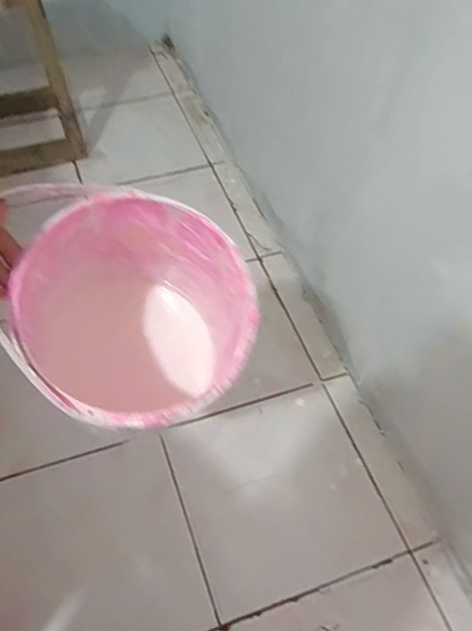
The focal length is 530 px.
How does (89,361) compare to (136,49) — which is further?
(136,49)

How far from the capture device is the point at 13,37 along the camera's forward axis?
47.54 inches

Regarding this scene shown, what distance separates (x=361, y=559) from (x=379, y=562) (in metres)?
0.026

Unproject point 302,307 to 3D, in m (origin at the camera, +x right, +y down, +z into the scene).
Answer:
(0.129, -0.016, 1.041)

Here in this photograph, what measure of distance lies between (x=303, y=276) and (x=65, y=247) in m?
0.688

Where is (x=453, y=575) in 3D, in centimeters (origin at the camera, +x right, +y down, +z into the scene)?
(31.8, 38.1, 78.2)

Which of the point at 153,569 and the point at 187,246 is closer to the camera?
the point at 187,246

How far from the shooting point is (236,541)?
78.4 cm

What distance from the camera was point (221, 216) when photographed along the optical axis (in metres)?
1.104

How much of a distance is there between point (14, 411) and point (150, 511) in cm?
30.3

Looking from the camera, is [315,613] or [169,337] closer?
[169,337]

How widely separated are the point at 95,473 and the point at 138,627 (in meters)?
0.228

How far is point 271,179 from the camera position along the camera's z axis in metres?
1.140

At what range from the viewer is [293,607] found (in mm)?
728

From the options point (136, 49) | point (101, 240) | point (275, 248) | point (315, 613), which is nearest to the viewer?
point (101, 240)

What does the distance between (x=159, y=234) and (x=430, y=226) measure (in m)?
0.373

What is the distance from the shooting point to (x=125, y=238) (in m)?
0.481

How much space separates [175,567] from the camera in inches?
29.69

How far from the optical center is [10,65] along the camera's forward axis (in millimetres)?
1302

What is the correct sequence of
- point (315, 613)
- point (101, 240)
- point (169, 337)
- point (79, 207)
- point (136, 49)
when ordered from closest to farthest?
point (79, 207)
point (101, 240)
point (169, 337)
point (315, 613)
point (136, 49)

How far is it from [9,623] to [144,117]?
1128 mm

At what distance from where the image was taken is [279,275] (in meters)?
1.083

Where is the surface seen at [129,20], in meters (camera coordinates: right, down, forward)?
(-0.300, -0.826, 1.494)
